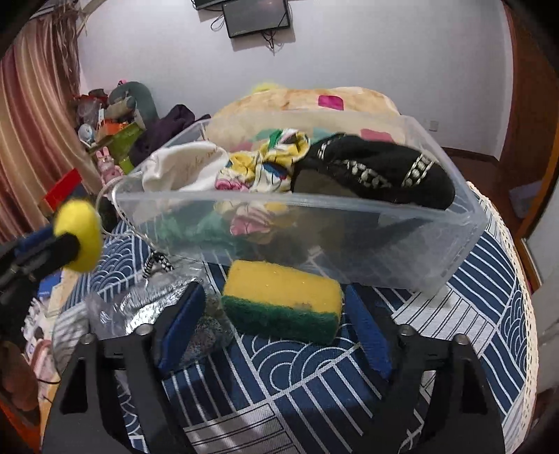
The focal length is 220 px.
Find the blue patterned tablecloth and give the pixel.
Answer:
(454, 314)

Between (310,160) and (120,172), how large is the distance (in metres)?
1.12

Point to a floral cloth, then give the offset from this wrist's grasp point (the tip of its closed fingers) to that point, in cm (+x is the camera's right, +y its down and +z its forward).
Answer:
(266, 168), offset (-0.5, -7.6, 0.0)

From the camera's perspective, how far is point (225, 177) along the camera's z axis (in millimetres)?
154

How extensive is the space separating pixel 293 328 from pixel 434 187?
0.10m

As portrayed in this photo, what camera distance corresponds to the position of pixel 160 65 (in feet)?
3.55

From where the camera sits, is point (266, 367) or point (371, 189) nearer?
point (371, 189)

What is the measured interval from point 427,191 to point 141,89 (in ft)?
6.08

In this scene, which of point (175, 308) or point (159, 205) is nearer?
point (175, 308)

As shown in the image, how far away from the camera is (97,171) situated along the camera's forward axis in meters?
1.24

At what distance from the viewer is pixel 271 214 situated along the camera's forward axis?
0.343ft

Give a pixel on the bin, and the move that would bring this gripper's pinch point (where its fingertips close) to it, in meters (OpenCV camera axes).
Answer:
(349, 251), offset (0.040, -0.026, -0.019)

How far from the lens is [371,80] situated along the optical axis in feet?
3.50

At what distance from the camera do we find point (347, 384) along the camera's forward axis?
0.304ft

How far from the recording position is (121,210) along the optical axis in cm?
14.2

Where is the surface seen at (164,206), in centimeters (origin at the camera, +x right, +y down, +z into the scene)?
(-6.8, -1.6, 12.3)

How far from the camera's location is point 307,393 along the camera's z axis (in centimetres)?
9.3

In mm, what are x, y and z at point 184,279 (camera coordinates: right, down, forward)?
(-55, 29, 124)

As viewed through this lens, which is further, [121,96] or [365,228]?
[121,96]

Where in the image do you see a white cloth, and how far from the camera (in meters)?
(185, 168), 0.172 meters

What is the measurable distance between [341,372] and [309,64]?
5.001ft
